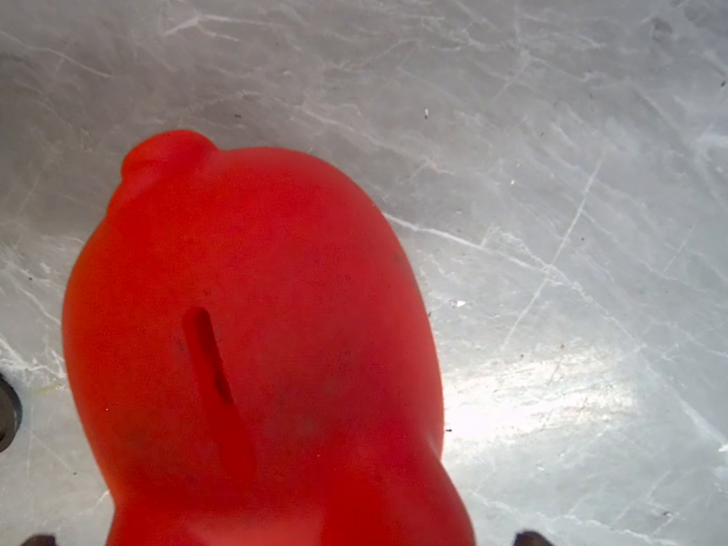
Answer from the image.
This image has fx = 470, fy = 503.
Q: Which one is farther, camera-wise: the spot at pixel (669, 502) or the red piggy bank located at (254, 374)?
A: The spot at pixel (669, 502) is more distant.
Q: Depth estimate for the spot at pixel (197, 354), please.
A: 9.0 cm or so.
Q: Depth to the spot at pixel (707, 481), please.
A: About 22.0 cm.
Q: How far is the spot at pixel (719, 443) from where the picture was taken?
A: 21.7 cm or so.
Q: How far does the camera sit from the spot at pixel (527, 462)?
A: About 21.0 cm from the camera.
Q: Is the spot at pixel (492, 198) less than 10 cm out from the lens?
A: No
Q: Estimate depth: the spot at pixel (379, 109).
A: Close to 18.1 cm.
